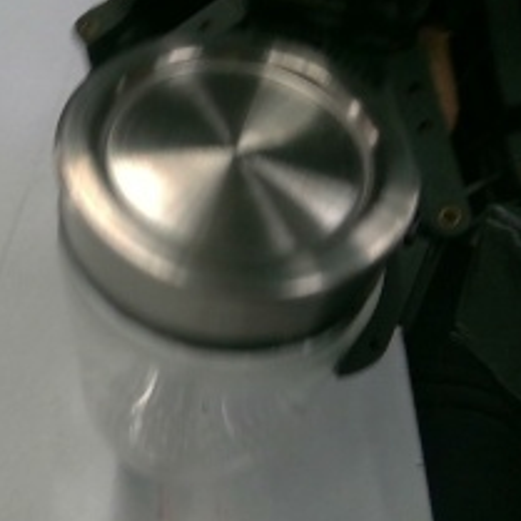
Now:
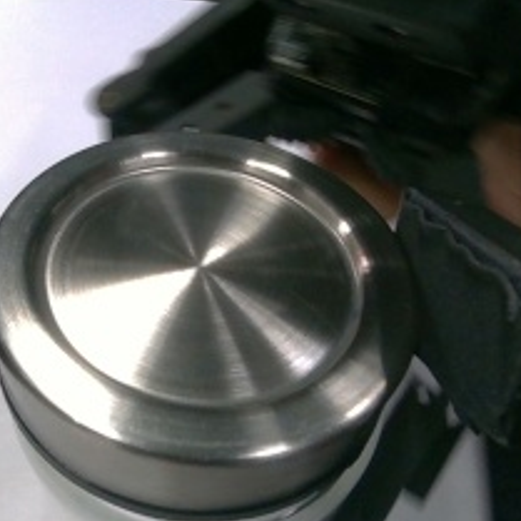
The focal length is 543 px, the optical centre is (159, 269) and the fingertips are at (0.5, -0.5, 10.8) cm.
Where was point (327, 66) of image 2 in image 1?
out of view
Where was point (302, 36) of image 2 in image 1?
out of view
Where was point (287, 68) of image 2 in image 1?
out of view
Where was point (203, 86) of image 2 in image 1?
[176, 11]
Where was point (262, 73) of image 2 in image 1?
out of view
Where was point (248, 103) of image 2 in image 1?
[226, 18]
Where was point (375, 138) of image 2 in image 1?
[338, 40]
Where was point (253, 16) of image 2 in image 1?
out of view
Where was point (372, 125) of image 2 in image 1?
[337, 29]
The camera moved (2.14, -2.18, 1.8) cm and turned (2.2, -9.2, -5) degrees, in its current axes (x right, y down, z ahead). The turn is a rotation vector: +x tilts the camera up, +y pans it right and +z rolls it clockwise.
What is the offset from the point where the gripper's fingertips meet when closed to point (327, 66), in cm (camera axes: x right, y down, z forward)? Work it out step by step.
Same point in image 1: out of view, so can't triangulate
Depth by eye: about 11.5 cm
Right of the camera = (x - centre x) * depth / focal length = (327 - 159) * 11.5 / 543 = 3.6 cm
Down from the camera = (y - centre y) * depth / focal length = (66 - 269) * 11.5 / 543 = -4.3 cm
Offset = (right, down, depth) - fingertips = (3.6, -4.3, 11.5) - (0.5, -0.5, 10.8) = (3.1, -3.8, 0.7) cm
Between the fingers? no
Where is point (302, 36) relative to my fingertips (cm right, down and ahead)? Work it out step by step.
Same point in image 1: out of view, so can't triangulate
Depth by eye: about 11.7 cm
Right of the camera = (x - centre x) * depth / focal length = (302 - 159) * 11.7 / 543 = 3.1 cm
Down from the camera = (y - centre y) * depth / focal length = (36 - 269) * 11.7 / 543 = -5.0 cm
Offset = (right, down, depth) - fingertips = (3.1, -5.0, 11.7) - (0.5, -0.5, 10.8) = (2.6, -4.5, 0.9) cm
Between the fingers? no
